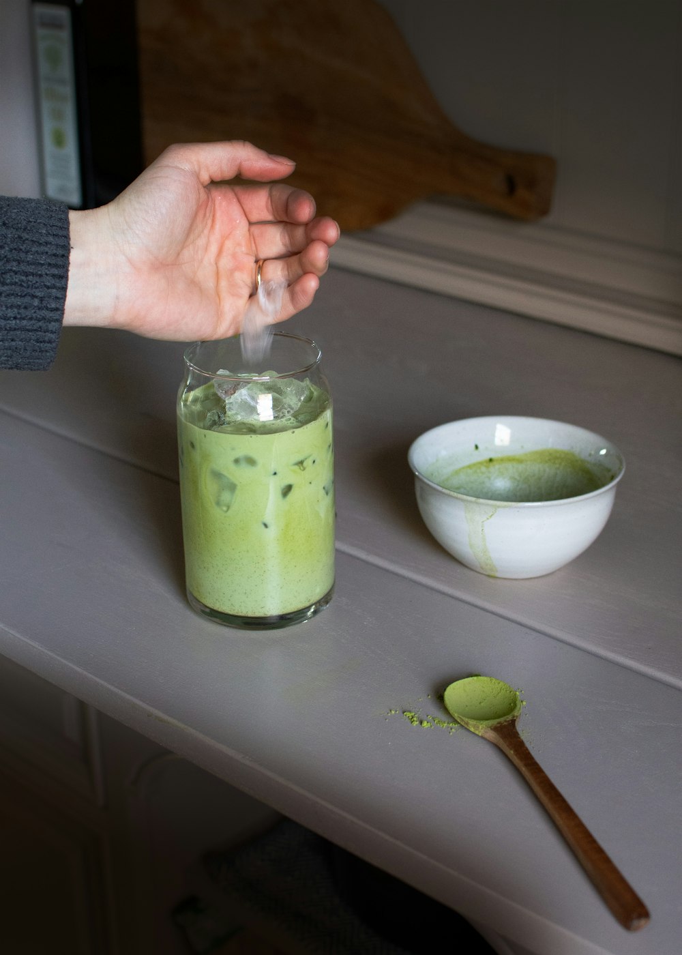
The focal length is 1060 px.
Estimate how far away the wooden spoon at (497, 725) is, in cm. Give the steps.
Opposite edges: (456, 680), (649, 919)
Physical size across the view ≈ 16.5 cm
Size in pixels = √((649 − 456)² + (919 − 680)²) = 307 px
Depth = focal length × physical size ÷ size in pixels = 1060 × 16.5 ÷ 307 = 57.0 cm
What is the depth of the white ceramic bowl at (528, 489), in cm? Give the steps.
Opposite edges: (408, 465), (624, 465)
Physical size across the view ≈ 14.9 cm
Size in pixels = 624 − 408 = 216 px
Depth = focal length × physical size ÷ size in pixels = 1060 × 14.9 ÷ 216 = 73.1 cm
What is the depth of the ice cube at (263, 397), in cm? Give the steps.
Opposite edges: (217, 393), (310, 382)
Physical size across the view ≈ 5.8 cm
Size in pixels = √((310 − 217)² + (393 − 382)²) = 94 px
Depth = focal length × physical size ÷ size in pixels = 1060 × 5.8 ÷ 94 = 65.4 cm
